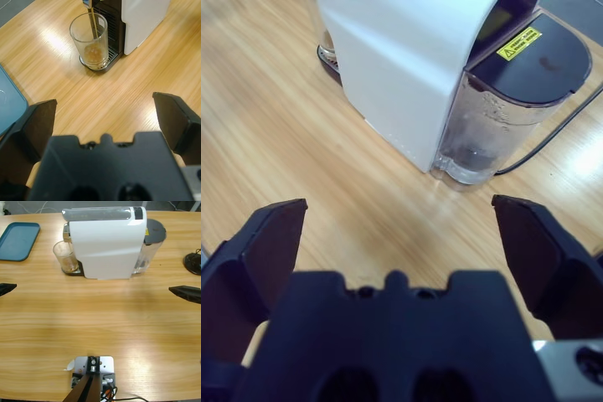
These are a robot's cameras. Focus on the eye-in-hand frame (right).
Query: Which sits in front relative to the camera, the spot at (392, 254) or the spot at (444, 116)? Tell me briefly.
Result: The closer one is the spot at (444, 116).
Query: please estimate depth for the spot at (257, 163)
Tell me briefly.
Result: 0.339 metres or so.
Query: Find the depth of the white coffee machine at (405, 57). Tell me briefly.
Result: I'd say 0.222 metres.
